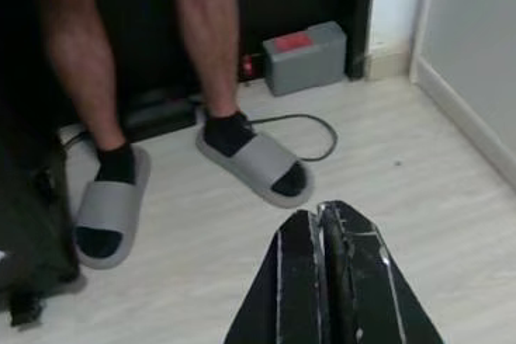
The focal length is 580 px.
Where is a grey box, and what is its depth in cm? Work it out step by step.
Location: (307, 59)
Edge pixels: (266, 70), (345, 48)
Size in pixels = √((345 - 266)² + (70 - 48)²) = 82 px
Physical size ≈ 17.5 cm
Depth = focal length × physical size / size in pixels = 580 × 17.5 / 82 = 123.8 cm
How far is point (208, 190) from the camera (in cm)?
113.0
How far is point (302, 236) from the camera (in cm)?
9.1
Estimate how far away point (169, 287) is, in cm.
98.4
